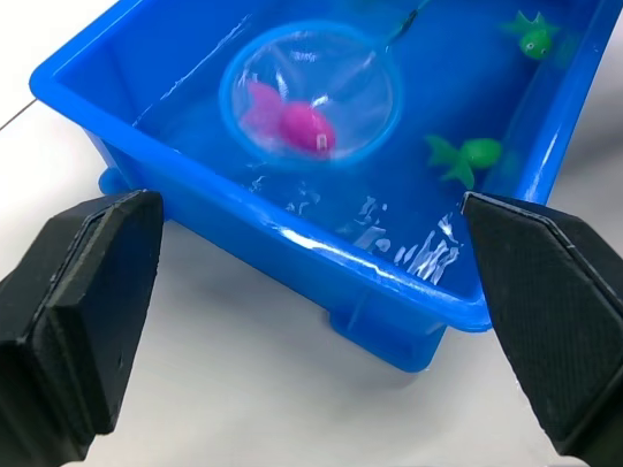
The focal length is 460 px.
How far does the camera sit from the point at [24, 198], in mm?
235 millimeters.
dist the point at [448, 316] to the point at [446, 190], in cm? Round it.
10 centimeters.
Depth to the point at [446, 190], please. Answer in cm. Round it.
22 centimeters.
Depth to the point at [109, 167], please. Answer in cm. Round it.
21 centimeters.
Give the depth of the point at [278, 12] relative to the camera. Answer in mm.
263 millimeters.
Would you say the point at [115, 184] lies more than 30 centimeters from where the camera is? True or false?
False.
